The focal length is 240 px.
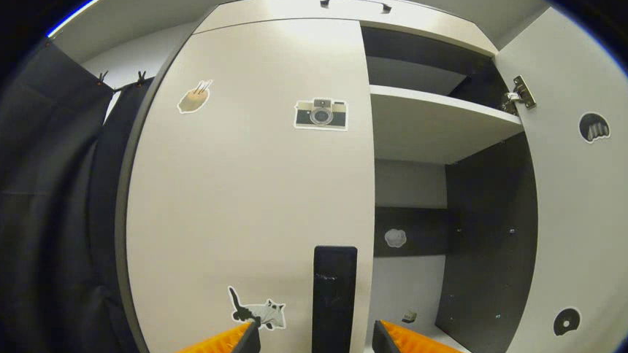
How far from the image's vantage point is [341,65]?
0.229 m

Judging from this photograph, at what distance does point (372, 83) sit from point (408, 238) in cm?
39.2

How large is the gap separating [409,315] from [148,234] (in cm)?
57.3

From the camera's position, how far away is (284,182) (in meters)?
0.196

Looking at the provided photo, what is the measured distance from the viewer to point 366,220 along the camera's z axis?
187 mm

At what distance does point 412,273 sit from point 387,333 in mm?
426

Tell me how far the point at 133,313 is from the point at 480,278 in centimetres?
55.2

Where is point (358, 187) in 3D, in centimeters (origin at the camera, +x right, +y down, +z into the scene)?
(3.8, 1.0, 19.3)

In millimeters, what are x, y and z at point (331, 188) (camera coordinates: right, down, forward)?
(15, 11, 194)

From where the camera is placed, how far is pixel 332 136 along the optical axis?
0.205 meters

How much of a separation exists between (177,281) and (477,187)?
0.504 meters

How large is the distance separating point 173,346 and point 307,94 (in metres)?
0.341

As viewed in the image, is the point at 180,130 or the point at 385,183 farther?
the point at 385,183

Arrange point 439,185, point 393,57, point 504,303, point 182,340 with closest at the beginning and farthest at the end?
point 182,340 < point 504,303 < point 393,57 < point 439,185

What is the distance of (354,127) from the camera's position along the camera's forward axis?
8.17 inches

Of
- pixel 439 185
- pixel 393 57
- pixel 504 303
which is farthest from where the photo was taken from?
pixel 439 185

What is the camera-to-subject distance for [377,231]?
48.3 cm

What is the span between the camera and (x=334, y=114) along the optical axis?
0.694ft

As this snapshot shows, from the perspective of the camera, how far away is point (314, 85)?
22.1cm

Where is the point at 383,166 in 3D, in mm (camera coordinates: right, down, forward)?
(156, -29, 516)

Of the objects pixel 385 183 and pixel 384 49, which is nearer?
pixel 384 49

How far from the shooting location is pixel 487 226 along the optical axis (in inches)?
13.07
